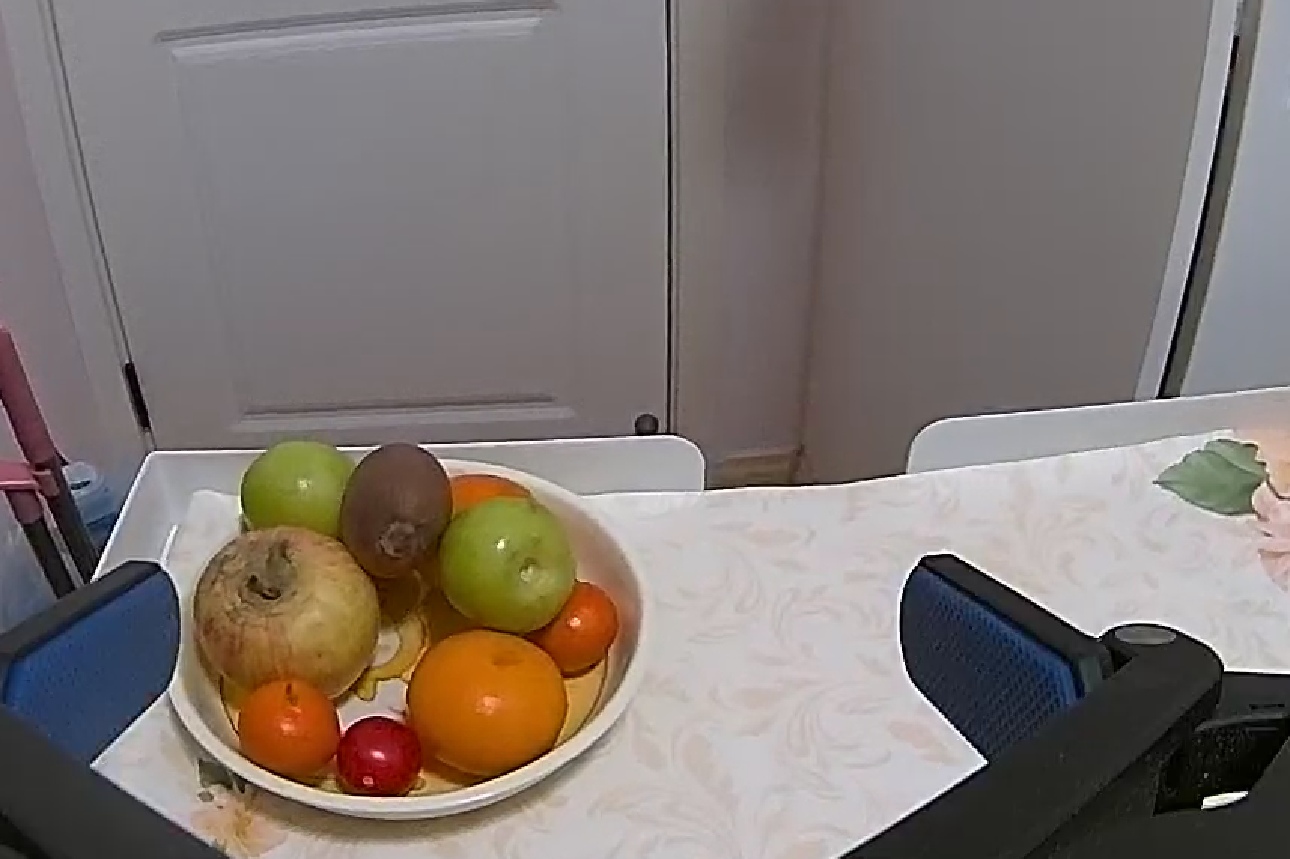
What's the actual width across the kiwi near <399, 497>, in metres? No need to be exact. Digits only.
0.05
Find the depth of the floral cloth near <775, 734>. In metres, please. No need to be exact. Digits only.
0.41
